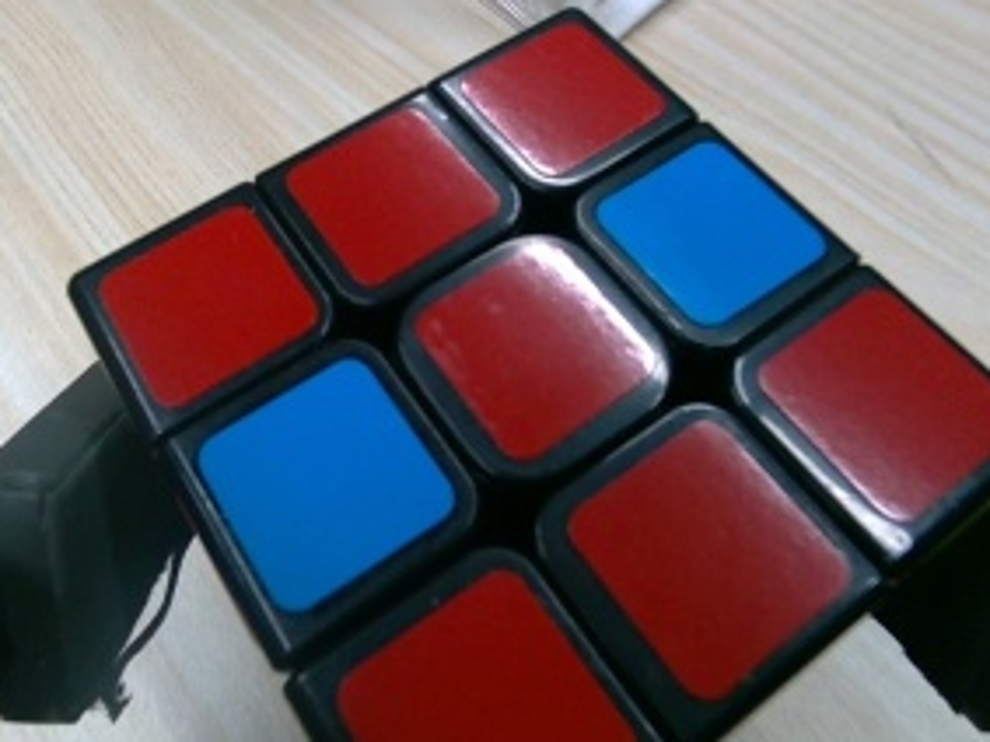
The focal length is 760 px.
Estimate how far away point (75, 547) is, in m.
0.066
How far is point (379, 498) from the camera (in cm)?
5.9
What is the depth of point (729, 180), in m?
0.071
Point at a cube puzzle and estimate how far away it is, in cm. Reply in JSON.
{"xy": [568, 432], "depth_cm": 6.1}
